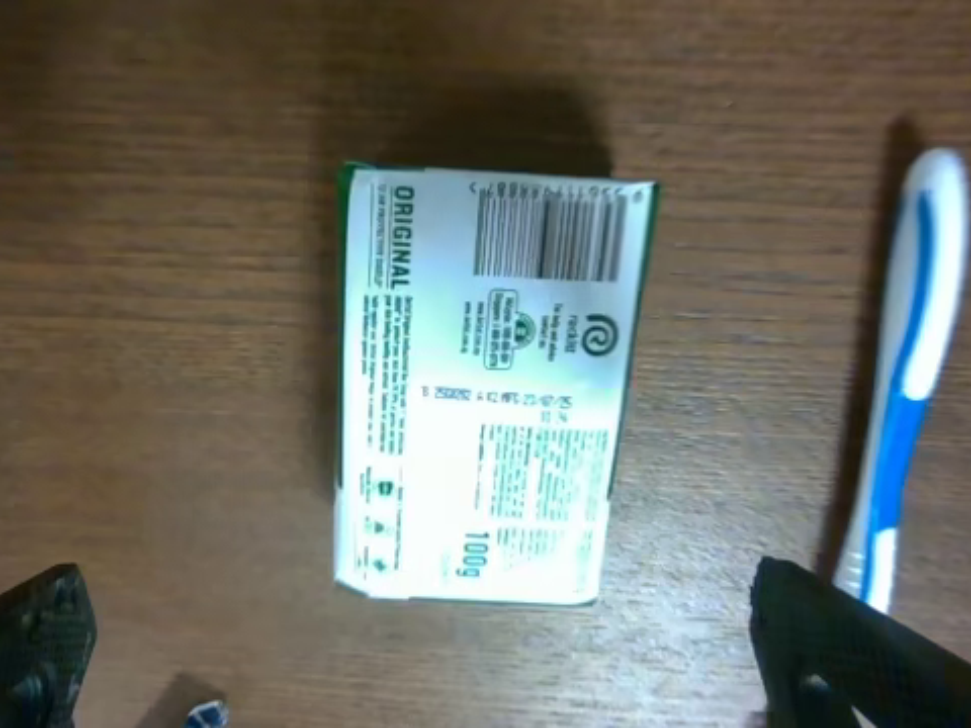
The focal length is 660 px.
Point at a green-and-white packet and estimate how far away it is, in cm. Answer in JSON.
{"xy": [492, 385], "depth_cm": 12.3}
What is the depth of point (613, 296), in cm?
11.7
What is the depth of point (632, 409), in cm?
15.3
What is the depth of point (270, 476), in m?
0.162
